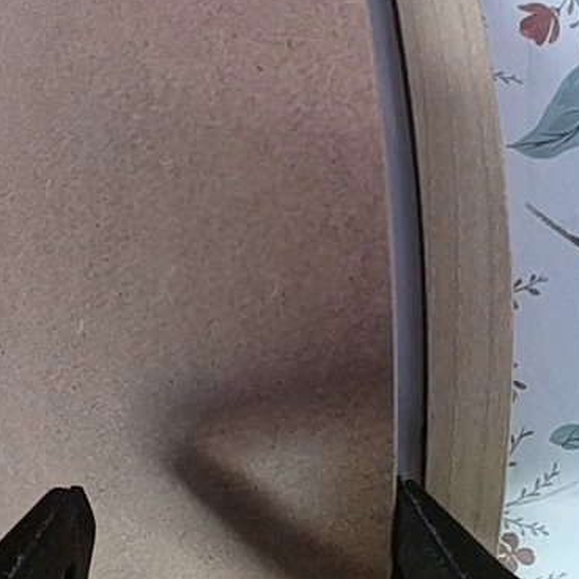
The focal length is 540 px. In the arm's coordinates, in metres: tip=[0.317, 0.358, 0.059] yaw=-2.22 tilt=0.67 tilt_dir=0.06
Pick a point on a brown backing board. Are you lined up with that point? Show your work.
Brown backing board: pixel (101, 274)
Where the gripper would land if it went straight down: (274, 475)
Offset right in the image ≈ -0.047 m
Offset up in the image ≈ 0.046 m
Image right, in the arm's axes = (cos(yaw), sin(yaw)) = (cos(-2.22), sin(-2.22)) = (-0.605, -0.797)
Image up, in the arm's axes = (-sin(yaw), cos(yaw)) = (0.797, -0.605)
Move = offset right * image right + offset up * image up = -0.047 * (-0.605, -0.797) + 0.046 * (0.797, -0.605) = (0.065, 0.010) m
Target = tip + move = (0.317, 0.358) + (0.065, 0.010) = (0.382, 0.368) m
Length of the move = sqrt(0.065^2 + 0.010^2) = 0.066 m
Lined up (within 0.02 m)? 0.066 >= 0.02, so no
